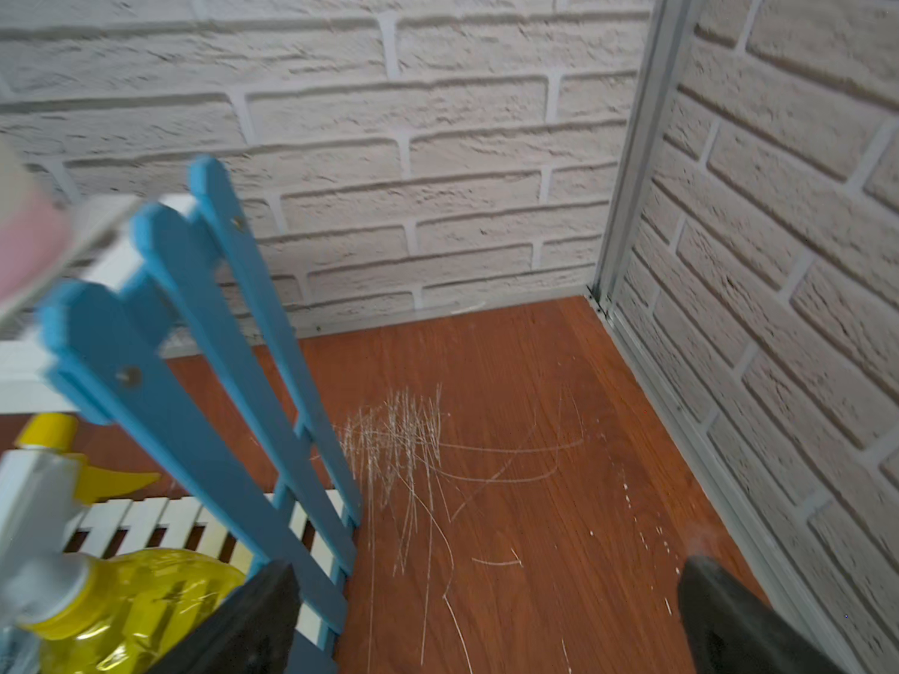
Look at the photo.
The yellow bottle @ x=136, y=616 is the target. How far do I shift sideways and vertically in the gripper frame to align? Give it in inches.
left: 7.3 inches, then down: 4.8 inches

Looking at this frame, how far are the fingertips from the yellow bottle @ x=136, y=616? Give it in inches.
9.1 inches

